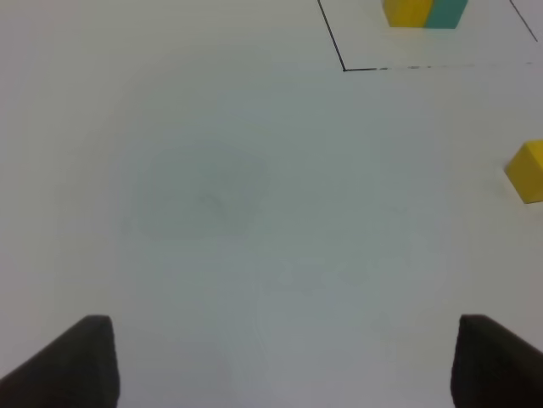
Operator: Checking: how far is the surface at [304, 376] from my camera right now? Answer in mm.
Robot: 341
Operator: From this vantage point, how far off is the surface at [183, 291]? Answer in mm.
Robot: 364
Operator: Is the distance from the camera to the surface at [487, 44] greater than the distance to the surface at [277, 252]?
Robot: yep
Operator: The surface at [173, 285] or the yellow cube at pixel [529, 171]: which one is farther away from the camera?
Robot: yellow cube at pixel [529, 171]
